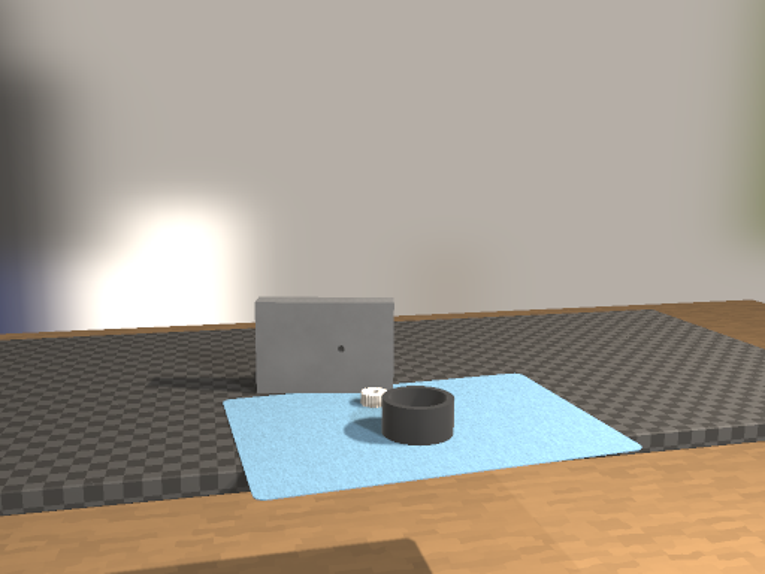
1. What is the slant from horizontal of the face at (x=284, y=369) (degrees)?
90 deg
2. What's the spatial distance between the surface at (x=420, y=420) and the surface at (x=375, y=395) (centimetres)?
15 cm
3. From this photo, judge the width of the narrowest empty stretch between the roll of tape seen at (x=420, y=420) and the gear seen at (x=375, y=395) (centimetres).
6 cm
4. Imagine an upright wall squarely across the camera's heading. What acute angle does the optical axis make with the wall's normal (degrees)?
10 deg
